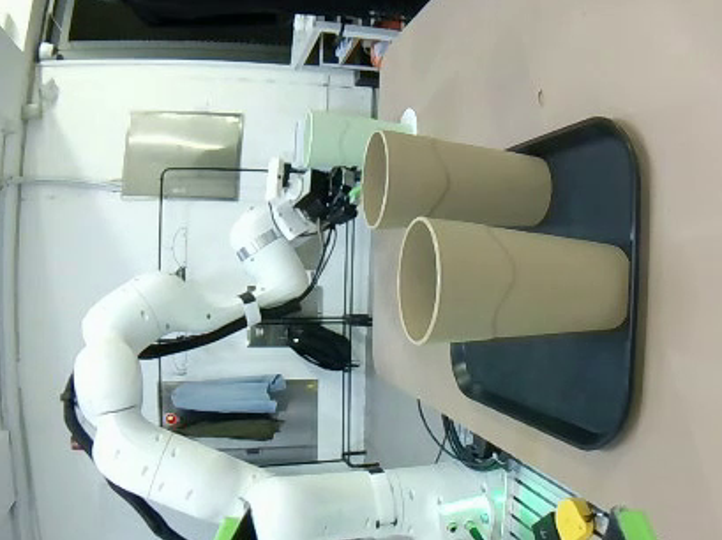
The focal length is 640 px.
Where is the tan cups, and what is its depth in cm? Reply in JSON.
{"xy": [514, 279], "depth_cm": 41.1}
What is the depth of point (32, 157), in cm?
355.1
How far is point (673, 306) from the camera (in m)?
0.415
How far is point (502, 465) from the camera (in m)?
0.959
